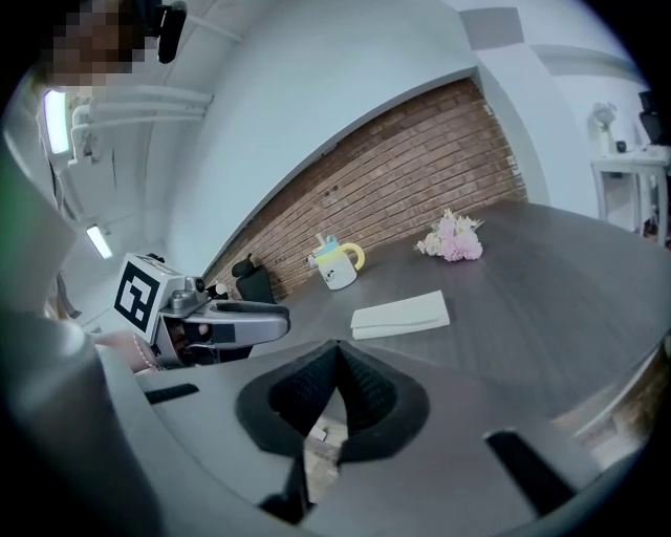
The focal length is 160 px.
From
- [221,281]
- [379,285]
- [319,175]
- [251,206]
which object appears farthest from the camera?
[221,281]

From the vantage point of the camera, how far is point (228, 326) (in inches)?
4.97

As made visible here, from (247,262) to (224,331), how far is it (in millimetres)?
1492

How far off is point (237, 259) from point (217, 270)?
74.4 centimetres

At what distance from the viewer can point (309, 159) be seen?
2.828 ft

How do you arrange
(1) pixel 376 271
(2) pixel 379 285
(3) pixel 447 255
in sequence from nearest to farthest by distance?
(3) pixel 447 255, (2) pixel 379 285, (1) pixel 376 271

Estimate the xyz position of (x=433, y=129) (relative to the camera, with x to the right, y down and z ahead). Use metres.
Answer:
(0.512, -0.718, 0.602)

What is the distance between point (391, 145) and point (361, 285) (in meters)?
0.799

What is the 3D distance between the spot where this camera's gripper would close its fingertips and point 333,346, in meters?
0.010

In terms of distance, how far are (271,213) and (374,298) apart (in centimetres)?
119.1

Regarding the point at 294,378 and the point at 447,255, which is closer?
the point at 294,378

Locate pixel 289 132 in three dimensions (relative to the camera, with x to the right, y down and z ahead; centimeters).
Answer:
(-28.8, -82.2, 79.0)

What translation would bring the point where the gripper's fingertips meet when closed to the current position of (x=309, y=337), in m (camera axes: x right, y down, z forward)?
(-0.058, 0.122, 0.258)

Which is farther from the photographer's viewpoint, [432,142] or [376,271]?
[432,142]

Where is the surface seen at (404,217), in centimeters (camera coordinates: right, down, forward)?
(39.4, -27.9, 86.2)

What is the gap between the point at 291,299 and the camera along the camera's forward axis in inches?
29.99

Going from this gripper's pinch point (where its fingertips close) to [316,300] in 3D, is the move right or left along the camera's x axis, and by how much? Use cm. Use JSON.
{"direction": "left", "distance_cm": 6.9}

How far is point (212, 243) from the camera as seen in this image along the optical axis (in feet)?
5.365

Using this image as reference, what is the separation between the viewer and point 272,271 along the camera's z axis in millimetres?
1520

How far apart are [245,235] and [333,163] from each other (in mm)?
1138

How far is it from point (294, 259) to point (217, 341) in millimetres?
1250

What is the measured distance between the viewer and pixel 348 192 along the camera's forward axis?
36.93 inches

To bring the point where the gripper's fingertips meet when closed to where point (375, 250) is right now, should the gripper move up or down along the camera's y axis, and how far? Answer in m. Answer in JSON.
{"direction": "up", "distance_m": 0.136}

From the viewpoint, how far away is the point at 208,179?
1.252 m

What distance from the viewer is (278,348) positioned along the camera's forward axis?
14.86 inches

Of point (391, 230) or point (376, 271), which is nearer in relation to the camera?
point (376, 271)

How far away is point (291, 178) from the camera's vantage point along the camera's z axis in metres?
0.993
